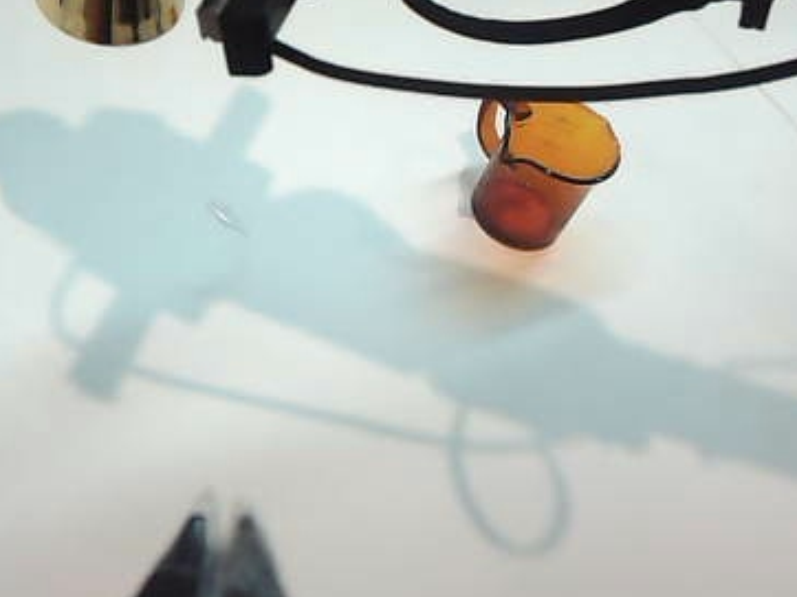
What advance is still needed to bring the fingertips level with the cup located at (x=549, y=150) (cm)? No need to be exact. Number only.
36

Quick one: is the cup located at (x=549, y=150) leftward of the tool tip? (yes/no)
no

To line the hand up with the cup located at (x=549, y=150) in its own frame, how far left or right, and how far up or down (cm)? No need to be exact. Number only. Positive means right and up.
[12, -16]

